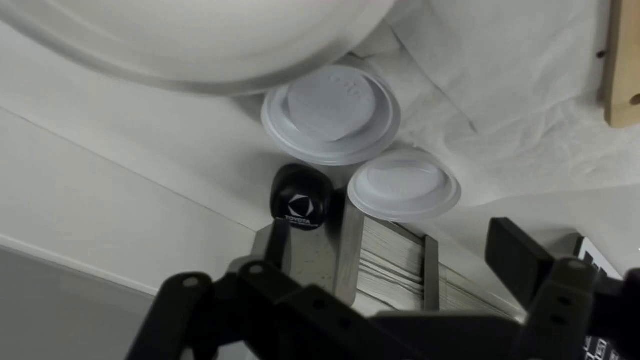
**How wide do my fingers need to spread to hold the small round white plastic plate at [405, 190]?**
The small round white plastic plate at [405, 190]: about 8.8 centimetres.

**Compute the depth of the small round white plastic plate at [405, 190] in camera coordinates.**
32.8 centimetres, roughly.

